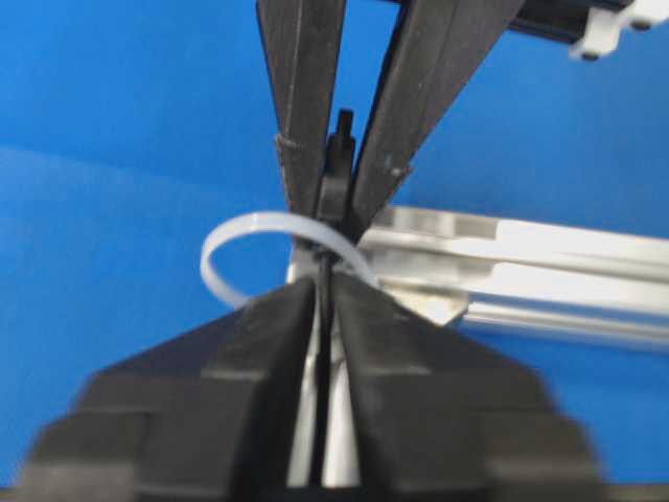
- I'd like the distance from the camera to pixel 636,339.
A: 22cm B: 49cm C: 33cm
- A
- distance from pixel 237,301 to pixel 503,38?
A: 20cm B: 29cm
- A
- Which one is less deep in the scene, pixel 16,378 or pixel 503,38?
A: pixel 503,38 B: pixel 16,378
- B
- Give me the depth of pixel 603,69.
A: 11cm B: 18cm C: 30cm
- C
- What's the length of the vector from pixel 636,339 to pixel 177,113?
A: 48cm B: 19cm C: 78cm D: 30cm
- B
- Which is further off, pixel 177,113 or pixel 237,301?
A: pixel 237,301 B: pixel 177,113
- B
